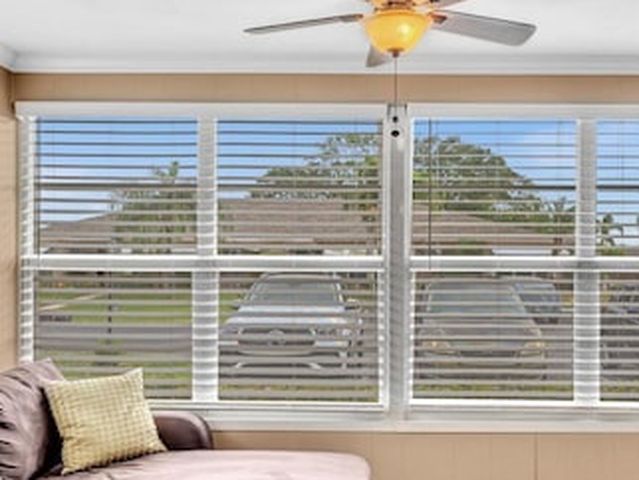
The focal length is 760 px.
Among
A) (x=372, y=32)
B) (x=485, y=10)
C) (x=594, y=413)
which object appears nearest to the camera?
(x=372, y=32)

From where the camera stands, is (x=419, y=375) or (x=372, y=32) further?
(x=419, y=375)

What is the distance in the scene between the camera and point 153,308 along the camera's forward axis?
422 cm

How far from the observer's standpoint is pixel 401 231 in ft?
13.6

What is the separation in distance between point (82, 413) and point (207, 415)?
0.79 metres

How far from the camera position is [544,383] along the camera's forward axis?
4.04m

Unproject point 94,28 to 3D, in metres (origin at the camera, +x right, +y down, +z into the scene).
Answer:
(-1.06, -1.00, 3.76)

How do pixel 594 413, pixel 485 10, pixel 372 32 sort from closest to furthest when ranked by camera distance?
pixel 372 32, pixel 485 10, pixel 594 413

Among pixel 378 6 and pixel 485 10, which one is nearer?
pixel 378 6

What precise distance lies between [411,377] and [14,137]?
2.52 m

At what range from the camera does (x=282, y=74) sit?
4.22m

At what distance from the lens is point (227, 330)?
4.19 meters

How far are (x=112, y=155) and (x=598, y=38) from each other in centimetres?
261

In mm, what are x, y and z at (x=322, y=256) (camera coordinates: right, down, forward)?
(21, 95, 4145)

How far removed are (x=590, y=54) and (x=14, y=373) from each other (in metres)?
3.28

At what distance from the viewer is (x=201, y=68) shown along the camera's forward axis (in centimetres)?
422

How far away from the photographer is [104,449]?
11.4 feet

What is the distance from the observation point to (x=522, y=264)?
13.3 ft

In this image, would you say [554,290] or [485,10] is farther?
[554,290]

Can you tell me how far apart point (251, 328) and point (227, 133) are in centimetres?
107

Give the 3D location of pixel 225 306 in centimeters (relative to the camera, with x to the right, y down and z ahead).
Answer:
(-51, 37, 419)

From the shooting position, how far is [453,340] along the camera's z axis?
4.08 meters

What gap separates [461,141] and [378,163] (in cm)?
47
